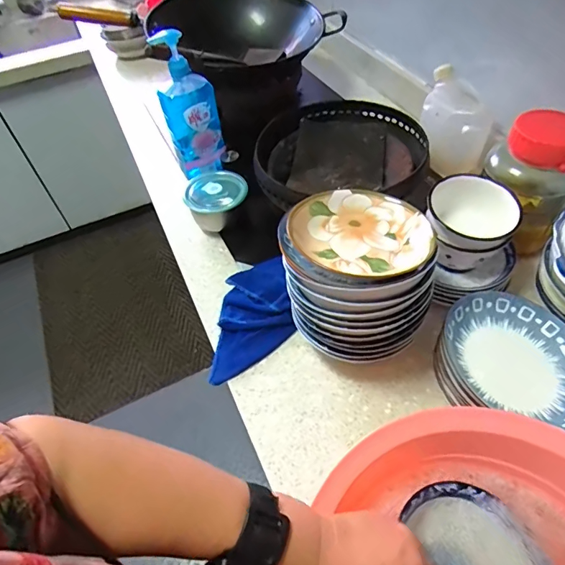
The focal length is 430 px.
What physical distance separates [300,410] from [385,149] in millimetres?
503

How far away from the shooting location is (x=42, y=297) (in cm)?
167.5

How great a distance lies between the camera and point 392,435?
1.378 ft

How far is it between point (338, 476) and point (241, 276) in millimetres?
368

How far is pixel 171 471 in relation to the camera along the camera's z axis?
0.953 feet

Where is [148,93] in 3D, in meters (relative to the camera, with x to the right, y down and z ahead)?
(-0.417, -0.590, 1.331)

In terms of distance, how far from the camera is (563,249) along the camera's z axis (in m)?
0.53

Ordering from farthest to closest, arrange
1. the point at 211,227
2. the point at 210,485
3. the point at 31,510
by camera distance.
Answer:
the point at 211,227 > the point at 210,485 > the point at 31,510

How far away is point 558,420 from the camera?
468 millimetres

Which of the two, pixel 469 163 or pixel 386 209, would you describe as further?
pixel 469 163

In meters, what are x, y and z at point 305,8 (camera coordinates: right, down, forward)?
(0.053, -0.637, 0.995)

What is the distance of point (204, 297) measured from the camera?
0.70 metres

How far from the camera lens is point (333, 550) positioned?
12.65 inches

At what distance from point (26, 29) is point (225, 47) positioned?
94.0cm

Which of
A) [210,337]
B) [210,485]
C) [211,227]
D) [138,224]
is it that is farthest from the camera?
[138,224]

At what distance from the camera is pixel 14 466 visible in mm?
244

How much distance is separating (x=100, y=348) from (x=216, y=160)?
3.154ft

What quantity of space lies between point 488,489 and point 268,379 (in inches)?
11.57

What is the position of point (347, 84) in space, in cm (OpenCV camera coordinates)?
(17.2, -52.3, 112.9)

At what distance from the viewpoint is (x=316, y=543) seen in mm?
321

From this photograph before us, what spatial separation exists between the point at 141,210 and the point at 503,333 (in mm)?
1611

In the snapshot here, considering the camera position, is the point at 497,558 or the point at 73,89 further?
the point at 73,89

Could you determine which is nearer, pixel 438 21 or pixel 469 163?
pixel 469 163
